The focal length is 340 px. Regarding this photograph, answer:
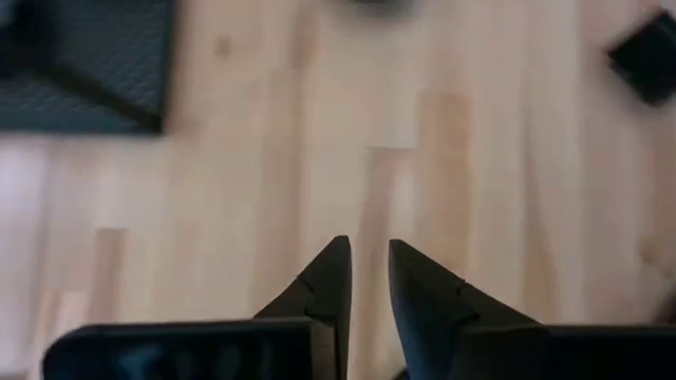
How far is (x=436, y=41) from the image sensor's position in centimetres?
29.0

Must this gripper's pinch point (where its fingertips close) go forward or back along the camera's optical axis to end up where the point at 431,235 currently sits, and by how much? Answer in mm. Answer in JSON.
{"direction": "forward", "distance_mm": 166}

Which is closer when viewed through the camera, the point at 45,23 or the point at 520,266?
the point at 520,266

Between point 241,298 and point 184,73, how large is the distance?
197 mm

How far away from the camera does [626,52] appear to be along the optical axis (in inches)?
10.75

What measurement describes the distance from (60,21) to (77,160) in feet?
0.413

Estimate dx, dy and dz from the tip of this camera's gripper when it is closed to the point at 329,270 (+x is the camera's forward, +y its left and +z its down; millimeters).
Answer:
(-28, 13, -1)

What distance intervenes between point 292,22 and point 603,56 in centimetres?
26.5

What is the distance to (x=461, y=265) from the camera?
27.2 centimetres

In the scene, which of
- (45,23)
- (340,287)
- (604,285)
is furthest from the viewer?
(45,23)

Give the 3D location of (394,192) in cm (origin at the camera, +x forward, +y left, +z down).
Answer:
(27.9, -4.3, 0.0)

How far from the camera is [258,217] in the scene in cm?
28.0

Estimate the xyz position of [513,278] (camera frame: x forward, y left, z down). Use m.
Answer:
(0.270, -0.137, 0.068)

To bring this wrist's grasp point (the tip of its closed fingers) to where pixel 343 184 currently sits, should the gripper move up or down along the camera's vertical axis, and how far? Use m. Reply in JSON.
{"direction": "up", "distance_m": 0.026}

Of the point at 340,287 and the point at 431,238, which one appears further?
the point at 431,238

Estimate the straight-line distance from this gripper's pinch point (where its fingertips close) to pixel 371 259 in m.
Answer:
0.169

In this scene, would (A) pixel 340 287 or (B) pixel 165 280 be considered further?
(B) pixel 165 280

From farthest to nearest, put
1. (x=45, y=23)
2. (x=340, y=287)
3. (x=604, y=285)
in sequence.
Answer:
1. (x=45, y=23)
2. (x=604, y=285)
3. (x=340, y=287)

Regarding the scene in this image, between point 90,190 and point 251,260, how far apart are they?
15.1cm

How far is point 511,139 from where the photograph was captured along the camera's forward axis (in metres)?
0.280

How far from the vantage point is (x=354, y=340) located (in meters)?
0.270

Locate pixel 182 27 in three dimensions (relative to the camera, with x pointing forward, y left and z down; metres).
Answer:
(0.297, 0.139, -0.145)

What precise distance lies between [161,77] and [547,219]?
342 mm

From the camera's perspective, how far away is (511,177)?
0.278 m

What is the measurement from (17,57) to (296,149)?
0.259 metres

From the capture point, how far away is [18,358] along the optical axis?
0.903ft

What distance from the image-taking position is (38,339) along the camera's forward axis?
27.6 cm
